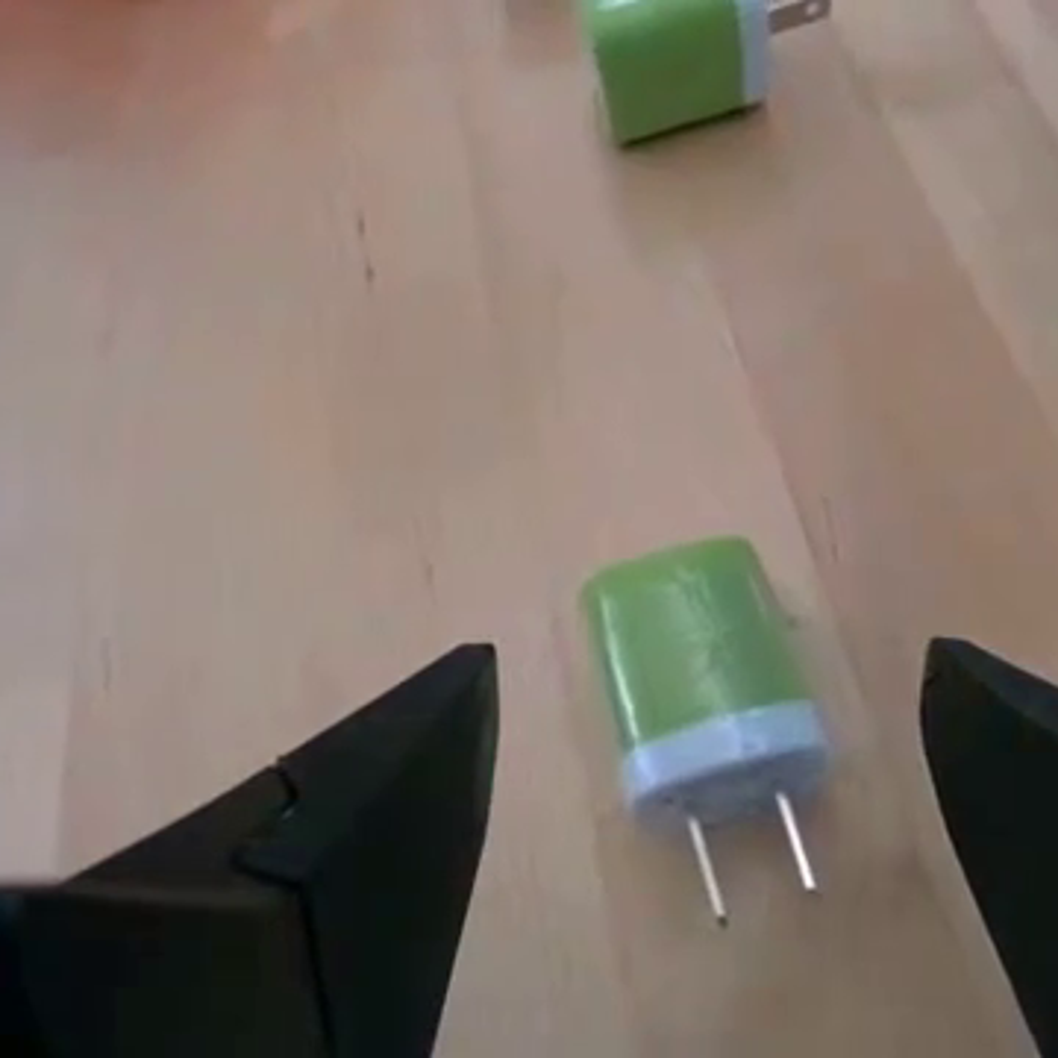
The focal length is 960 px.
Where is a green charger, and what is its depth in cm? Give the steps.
Position in the image: (689, 630)
Edges: (621, 762), (809, 696)
Apparent size = sqrt((809 - 621)^2 + (762 - 696)^2) = 199 px
Real size: about 2.7 cm
Depth = focal length * real size / apparent size = 960 * 2.7 / 199 = 13.0 cm
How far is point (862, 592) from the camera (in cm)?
16.3
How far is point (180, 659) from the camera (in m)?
0.178
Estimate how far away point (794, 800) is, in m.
0.148
